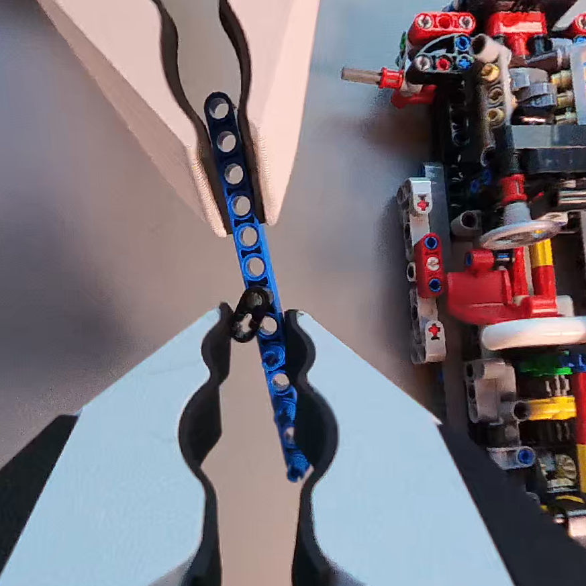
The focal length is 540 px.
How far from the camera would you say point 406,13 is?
25.1 centimetres

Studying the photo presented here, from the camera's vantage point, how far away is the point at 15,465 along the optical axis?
80 millimetres

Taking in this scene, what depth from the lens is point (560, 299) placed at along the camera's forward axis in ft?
0.734

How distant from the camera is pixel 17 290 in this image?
19.8cm

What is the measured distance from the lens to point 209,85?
0.229m

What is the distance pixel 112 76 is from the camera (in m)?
0.126

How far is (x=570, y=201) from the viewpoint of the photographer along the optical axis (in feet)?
0.555

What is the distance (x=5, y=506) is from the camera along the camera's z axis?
72mm

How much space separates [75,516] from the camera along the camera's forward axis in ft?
0.233
